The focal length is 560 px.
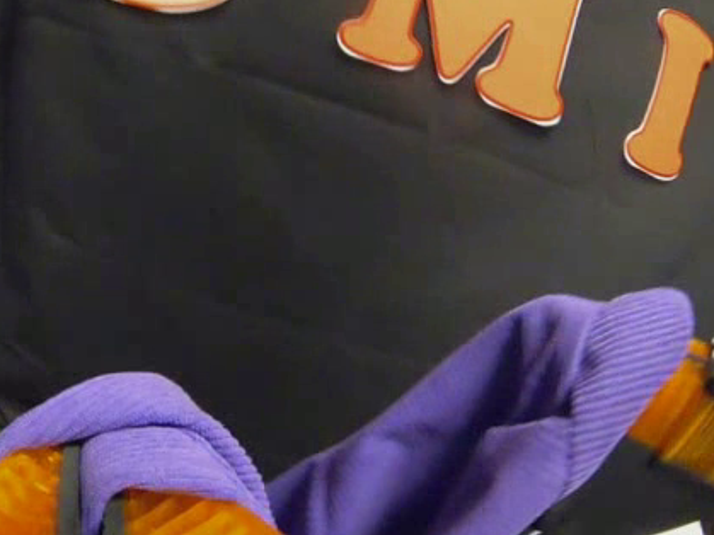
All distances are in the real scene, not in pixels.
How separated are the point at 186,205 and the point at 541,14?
585 millimetres

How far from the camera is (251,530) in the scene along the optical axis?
99mm

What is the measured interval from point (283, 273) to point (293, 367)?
192 millimetres

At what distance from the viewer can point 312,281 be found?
2.624 ft

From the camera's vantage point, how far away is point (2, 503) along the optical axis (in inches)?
3.40

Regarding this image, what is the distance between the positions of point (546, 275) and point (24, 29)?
894 millimetres

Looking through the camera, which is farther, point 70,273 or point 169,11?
point 70,273

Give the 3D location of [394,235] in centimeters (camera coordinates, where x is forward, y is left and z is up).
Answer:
(77.2, -5.3, 4.7)

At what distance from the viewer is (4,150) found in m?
0.696

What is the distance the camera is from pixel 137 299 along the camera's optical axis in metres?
0.804

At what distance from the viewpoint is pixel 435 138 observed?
2.325 feet

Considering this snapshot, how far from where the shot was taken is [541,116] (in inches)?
27.71

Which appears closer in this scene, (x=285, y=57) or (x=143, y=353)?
(x=285, y=57)

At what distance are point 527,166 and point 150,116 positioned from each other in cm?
53.4

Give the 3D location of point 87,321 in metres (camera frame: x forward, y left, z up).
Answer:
(0.823, 0.436, -0.112)

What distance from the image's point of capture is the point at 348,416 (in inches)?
36.80

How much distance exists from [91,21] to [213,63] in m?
0.190

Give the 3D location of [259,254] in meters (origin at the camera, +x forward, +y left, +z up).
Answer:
(0.775, 0.140, 0.021)

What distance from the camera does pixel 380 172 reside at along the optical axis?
0.726m

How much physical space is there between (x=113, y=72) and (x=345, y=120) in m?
0.324

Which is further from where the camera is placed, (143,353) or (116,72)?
(143,353)
